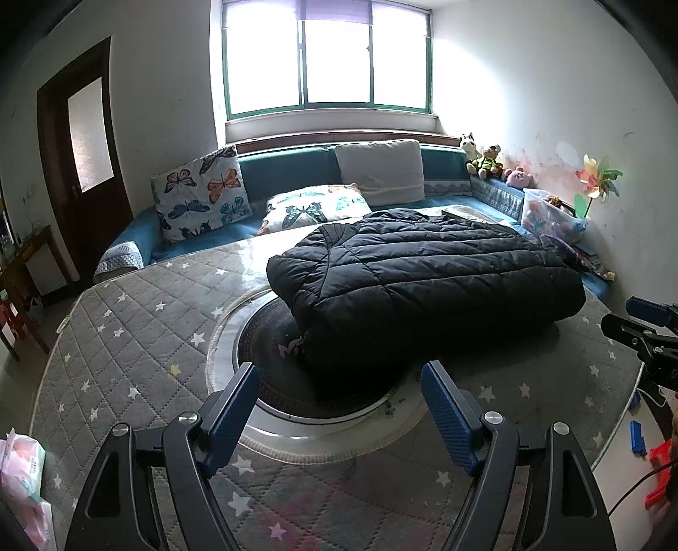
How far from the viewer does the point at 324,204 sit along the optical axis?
4.935 feet

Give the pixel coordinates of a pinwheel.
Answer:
(598, 178)

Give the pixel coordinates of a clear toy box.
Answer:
(551, 216)

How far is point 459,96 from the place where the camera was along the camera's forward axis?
2009mm

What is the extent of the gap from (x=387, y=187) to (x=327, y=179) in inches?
18.25

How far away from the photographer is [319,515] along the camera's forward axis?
0.202m

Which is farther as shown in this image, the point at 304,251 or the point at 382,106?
the point at 382,106

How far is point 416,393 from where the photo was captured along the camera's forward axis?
0.323 m

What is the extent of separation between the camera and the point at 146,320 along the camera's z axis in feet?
1.407

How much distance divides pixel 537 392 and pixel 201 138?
2.269 m

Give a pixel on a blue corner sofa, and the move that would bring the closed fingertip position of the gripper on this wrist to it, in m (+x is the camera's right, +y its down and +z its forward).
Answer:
[288, 169], offset (-0.381, -0.959, 1.630)

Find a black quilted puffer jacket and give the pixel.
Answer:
[423,279]

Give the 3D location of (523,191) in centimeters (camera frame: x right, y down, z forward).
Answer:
(138.9, -77.1, 149.6)

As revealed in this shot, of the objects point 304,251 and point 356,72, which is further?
point 356,72

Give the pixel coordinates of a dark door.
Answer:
(80,148)

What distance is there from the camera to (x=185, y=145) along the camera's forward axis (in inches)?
59.25

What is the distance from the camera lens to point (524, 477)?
0.634ft

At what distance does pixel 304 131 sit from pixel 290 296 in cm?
247.8

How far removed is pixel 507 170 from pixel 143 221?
2896 mm

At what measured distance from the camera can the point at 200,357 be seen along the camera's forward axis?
36.7cm

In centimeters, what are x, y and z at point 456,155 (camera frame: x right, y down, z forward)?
(110.1, -130.0, 203.6)

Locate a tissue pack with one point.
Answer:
[21,474]

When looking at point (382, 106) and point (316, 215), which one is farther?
point (382, 106)
